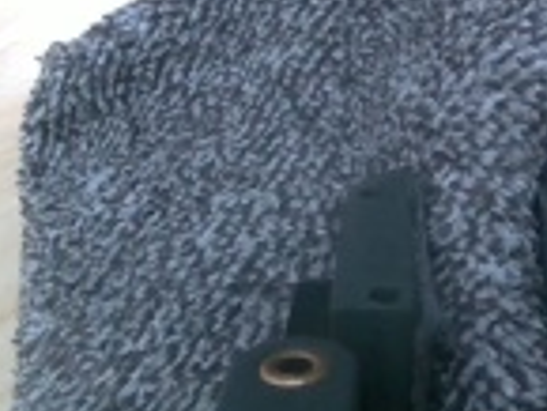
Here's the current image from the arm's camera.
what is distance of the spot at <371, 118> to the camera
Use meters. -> 0.118 meters
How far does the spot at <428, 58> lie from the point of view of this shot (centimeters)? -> 12.0 centimeters
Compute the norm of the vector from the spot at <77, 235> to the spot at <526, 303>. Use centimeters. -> 7.4 centimeters
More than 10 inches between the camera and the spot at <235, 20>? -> no
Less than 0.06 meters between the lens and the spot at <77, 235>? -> no
